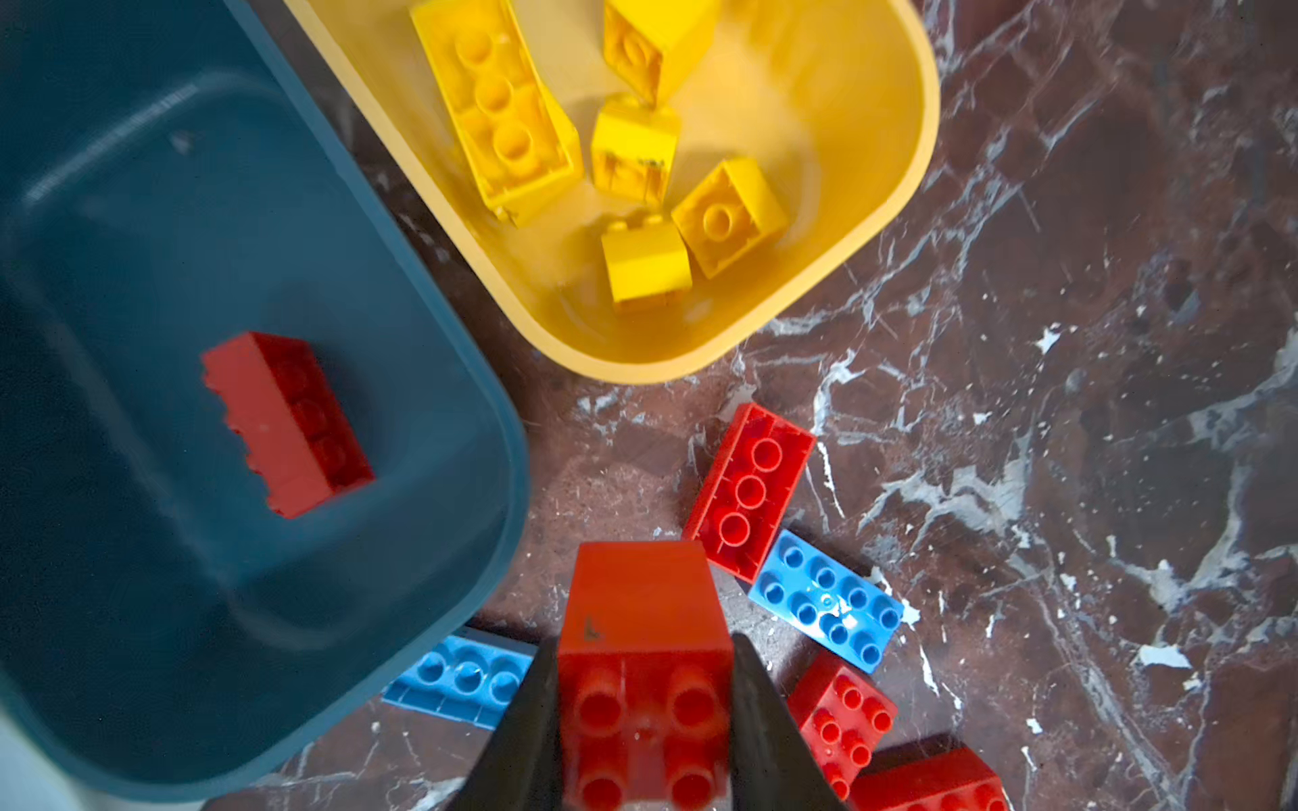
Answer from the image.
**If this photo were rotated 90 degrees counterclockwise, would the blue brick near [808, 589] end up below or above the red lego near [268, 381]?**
above

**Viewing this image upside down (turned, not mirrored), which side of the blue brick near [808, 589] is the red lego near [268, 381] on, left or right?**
right

